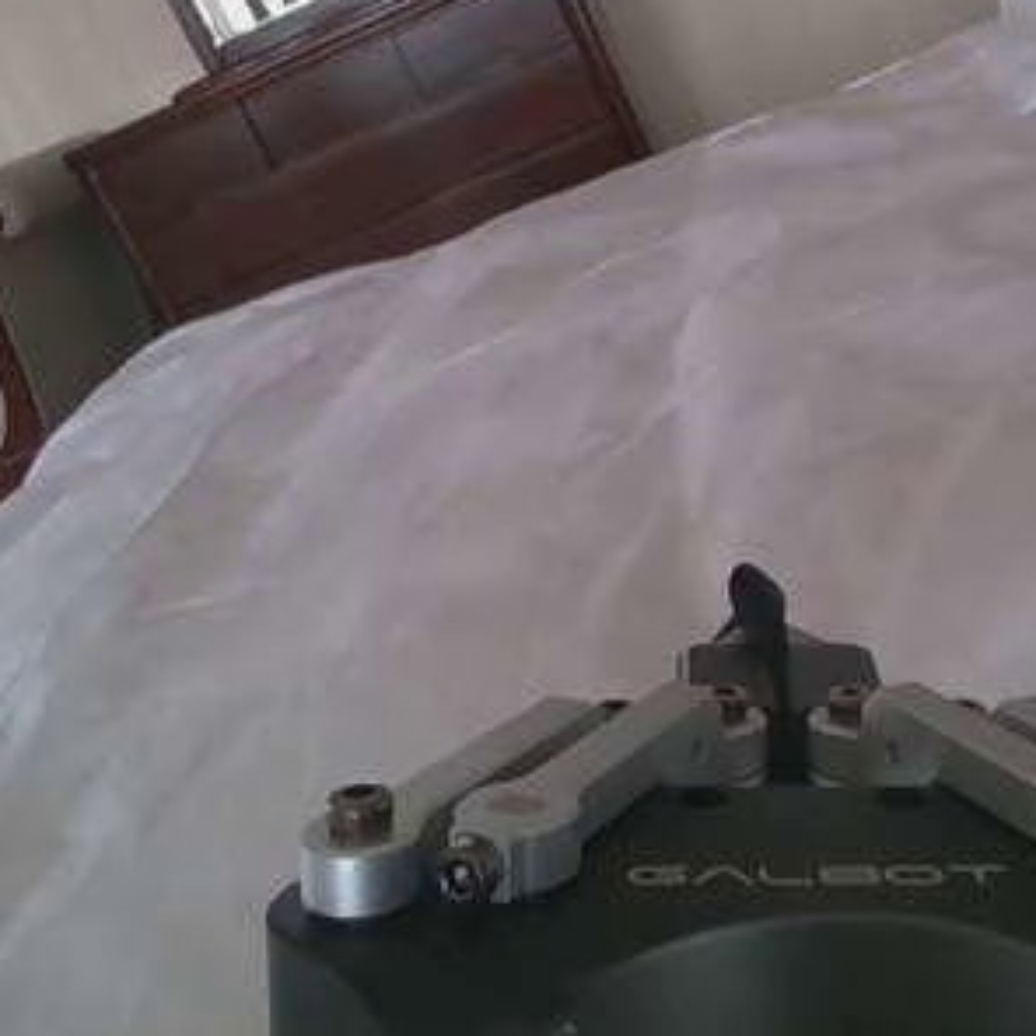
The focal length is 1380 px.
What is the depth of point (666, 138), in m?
3.437
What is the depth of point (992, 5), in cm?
336.9
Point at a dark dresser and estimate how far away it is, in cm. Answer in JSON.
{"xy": [463, 99], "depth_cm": 292.7}
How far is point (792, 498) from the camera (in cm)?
58.3
